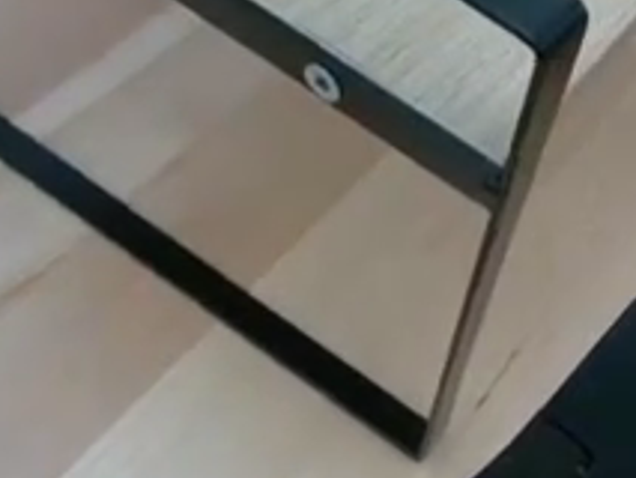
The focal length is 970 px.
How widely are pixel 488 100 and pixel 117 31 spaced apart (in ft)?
0.709

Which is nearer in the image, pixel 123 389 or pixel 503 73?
pixel 503 73

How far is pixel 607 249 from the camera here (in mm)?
301

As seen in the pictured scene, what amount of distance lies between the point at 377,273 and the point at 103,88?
107 mm

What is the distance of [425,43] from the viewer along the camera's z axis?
0.505 feet

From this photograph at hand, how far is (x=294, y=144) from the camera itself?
1.048 ft

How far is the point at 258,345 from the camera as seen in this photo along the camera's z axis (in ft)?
0.936

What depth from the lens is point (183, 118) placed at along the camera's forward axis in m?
0.323

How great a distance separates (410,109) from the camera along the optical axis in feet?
0.484

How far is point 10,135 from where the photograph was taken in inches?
12.54

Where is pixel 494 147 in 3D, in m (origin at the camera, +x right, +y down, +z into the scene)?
(0.026, -0.014, 0.144)

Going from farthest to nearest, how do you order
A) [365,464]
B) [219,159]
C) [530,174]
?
[219,159]
[365,464]
[530,174]

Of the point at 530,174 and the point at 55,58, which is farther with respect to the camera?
the point at 55,58

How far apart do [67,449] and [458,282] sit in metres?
0.113

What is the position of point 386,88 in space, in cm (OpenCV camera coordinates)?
(1.1, -2.3, 14.9)

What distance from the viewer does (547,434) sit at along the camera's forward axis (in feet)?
0.233

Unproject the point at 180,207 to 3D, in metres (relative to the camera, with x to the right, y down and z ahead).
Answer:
(-0.039, -0.010, 0.307)

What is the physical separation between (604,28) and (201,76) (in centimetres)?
19.3

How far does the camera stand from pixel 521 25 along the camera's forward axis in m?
0.113

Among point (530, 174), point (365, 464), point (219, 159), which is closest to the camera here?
point (530, 174)

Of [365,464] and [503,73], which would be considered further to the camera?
[365,464]

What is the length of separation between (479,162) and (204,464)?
0.152 m

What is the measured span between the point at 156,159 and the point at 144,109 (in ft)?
0.064
